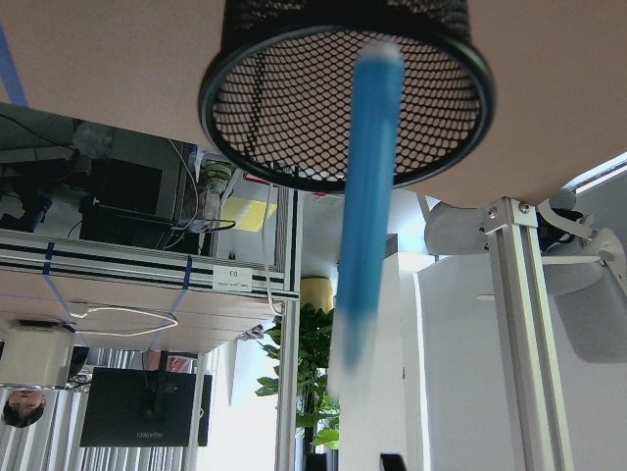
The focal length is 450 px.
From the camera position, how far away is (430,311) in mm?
2654

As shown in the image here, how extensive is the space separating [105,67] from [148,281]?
0.668 meters

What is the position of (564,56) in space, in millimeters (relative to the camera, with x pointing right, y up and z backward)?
(134, 95, -240)

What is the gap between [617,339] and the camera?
1.396 metres

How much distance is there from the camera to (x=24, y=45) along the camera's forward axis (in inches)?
9.59

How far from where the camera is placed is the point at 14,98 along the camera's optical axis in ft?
0.944

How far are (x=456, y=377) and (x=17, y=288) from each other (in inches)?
82.35

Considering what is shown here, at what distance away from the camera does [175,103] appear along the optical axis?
11.29 inches

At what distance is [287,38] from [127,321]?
4.140 ft

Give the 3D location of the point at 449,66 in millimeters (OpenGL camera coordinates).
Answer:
(47, 58, -156)

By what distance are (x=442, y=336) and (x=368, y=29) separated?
2596mm

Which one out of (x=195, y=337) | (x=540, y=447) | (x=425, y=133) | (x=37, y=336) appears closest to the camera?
(x=425, y=133)

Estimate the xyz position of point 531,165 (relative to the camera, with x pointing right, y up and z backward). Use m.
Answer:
(0.167, 0.052, -0.346)

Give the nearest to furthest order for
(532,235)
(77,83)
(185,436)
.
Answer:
(77,83) < (532,235) < (185,436)

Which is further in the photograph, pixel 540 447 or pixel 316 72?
pixel 540 447

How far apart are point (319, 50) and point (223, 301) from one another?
86.0 cm

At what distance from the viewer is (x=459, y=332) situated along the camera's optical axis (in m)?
2.390

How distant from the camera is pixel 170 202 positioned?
134.9cm

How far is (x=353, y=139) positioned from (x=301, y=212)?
0.927 meters

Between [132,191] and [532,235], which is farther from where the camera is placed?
[132,191]

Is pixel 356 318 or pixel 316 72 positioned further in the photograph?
pixel 316 72

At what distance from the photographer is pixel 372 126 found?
12.8 centimetres

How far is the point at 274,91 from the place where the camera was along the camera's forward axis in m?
0.175
